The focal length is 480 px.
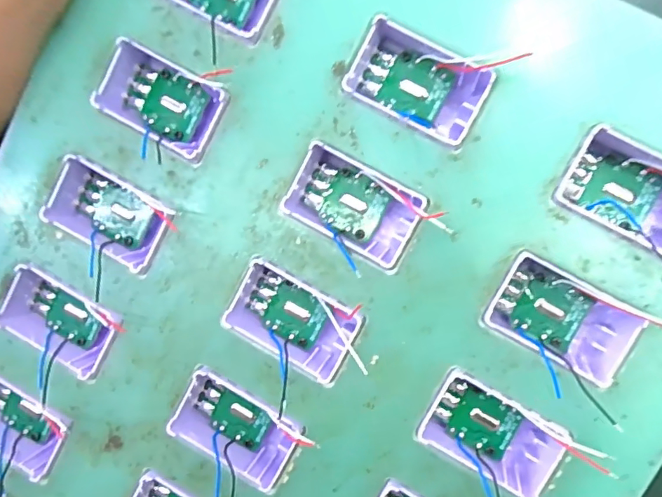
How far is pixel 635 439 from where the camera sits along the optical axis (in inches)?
4.09

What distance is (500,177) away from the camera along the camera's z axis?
107mm

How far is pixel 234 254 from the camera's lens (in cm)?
12.0

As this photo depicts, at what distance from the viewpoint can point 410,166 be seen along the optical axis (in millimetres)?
111

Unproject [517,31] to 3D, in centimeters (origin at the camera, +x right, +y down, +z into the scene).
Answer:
(4.2, -4.9, 10.4)

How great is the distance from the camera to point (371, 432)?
116mm

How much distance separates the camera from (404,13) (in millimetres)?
109

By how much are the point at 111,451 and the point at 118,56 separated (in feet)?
0.334

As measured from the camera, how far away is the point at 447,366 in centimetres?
11.2

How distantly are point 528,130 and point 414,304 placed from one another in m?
0.048

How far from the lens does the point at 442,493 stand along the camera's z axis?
0.113 metres

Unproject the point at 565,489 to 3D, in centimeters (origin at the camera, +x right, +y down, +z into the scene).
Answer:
(5.5, 5.6, 10.7)

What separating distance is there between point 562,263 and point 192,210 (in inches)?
3.52

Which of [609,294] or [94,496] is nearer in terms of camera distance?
[609,294]

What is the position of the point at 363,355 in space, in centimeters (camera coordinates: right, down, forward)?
(0.8, 2.6, 11.4)

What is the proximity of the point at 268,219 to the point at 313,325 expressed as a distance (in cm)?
3.0

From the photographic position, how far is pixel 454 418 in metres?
0.119

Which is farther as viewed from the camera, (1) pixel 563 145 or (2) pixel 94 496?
(2) pixel 94 496

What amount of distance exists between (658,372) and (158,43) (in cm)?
14.1

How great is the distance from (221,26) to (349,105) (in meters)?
0.037
